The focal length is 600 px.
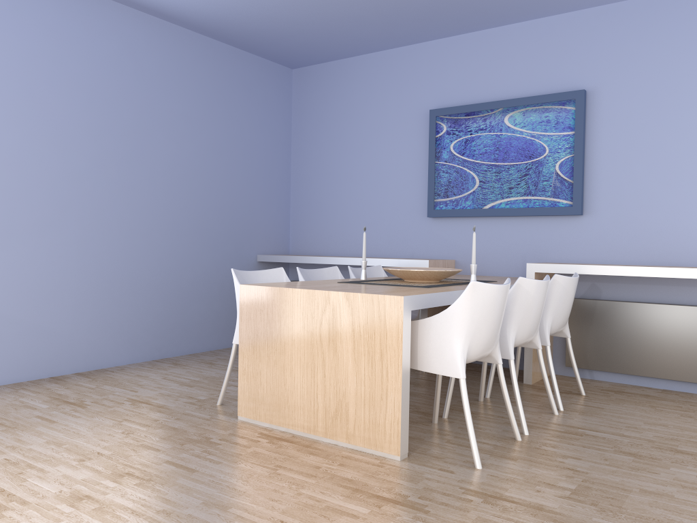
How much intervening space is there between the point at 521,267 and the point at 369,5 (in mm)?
2278

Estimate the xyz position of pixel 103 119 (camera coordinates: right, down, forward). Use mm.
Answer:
(-1778, -1031, 4386)

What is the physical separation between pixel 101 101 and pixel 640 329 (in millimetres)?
4121

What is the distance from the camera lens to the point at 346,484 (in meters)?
2.35

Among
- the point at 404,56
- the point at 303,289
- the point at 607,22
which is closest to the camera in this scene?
the point at 303,289

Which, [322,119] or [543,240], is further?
[322,119]

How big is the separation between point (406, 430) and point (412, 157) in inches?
121

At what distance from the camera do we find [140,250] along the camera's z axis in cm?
467

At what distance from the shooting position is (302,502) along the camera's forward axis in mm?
2179

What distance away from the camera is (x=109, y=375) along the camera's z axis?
4210 millimetres

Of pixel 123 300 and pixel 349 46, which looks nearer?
pixel 123 300

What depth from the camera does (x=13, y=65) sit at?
386 cm

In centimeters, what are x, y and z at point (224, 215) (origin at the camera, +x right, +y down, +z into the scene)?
(-110, -41, 536)

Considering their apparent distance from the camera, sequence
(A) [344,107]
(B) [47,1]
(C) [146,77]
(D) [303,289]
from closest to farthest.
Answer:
(D) [303,289] → (B) [47,1] → (C) [146,77] → (A) [344,107]

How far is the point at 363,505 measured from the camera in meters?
2.17

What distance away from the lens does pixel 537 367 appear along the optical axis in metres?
4.27

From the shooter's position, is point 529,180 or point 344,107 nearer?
point 529,180

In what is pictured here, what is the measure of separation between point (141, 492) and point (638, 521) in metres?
1.77

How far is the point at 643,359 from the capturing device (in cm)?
412

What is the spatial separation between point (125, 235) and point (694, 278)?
4031 millimetres

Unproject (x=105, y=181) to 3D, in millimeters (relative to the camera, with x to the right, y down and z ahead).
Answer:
(-1777, -584, 4409)

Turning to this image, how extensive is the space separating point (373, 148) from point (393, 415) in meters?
3.31

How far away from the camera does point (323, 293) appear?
113 inches
